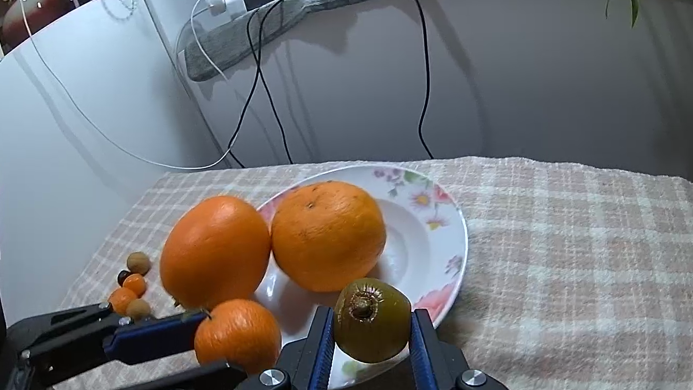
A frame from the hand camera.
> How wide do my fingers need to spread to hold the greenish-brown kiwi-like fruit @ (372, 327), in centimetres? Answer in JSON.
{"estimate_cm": 2.9}
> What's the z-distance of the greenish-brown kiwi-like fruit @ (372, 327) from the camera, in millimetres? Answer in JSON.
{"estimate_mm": 107}
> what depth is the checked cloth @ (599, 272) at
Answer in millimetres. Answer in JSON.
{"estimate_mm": 163}
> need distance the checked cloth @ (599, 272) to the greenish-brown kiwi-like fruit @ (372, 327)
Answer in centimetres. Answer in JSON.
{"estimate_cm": 15.6}
